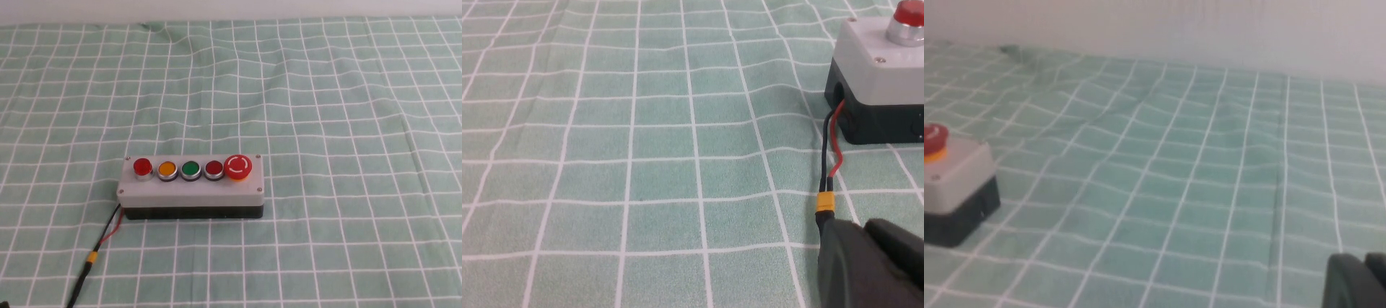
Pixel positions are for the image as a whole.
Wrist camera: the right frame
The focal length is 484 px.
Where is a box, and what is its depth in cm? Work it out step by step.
Pixel: (956, 181)
Endpoints: (961, 136), (961, 240)
Apparent size = 240 - 136 = 104 px
Actual size ~ 8.8 cm
Distance from the camera = focal length * actual size / apparent size = 484 * 8.8 / 104 = 41.0 cm
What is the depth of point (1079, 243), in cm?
40.3
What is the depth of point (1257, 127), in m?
0.60
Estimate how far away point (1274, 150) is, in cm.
54.9
